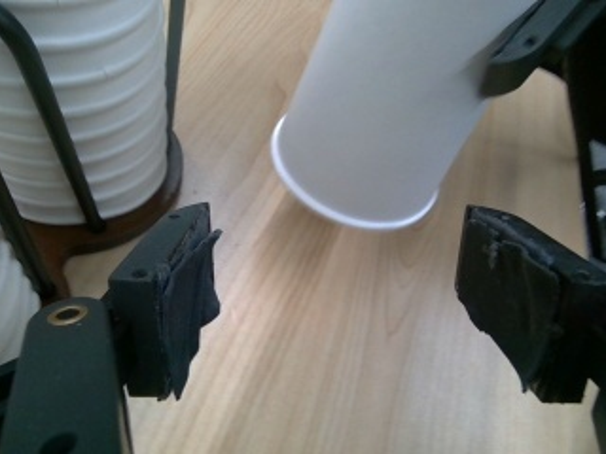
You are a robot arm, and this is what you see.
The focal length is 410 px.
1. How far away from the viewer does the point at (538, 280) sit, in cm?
around 7.7 centimeters
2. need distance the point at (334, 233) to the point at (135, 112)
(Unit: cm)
around 12.9 centimeters
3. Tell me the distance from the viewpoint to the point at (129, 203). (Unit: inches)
around 7.9 inches
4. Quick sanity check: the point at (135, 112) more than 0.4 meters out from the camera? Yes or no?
no
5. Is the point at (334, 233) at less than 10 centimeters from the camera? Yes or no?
no
